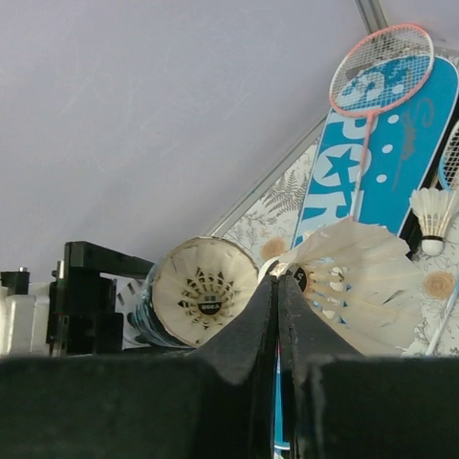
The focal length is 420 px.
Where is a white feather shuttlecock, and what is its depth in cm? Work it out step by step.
Location: (433, 203)
Opposite edges: (436, 188), (436, 254)
Apparent size = 254 - 188 = 66 px
Actual size ≈ 8.8 cm
Distance = focal length · actual size / apparent size = 420 · 8.8 / 66 = 56.0 cm
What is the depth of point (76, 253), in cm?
34.0
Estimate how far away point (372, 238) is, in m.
0.170
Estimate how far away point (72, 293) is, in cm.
34.1
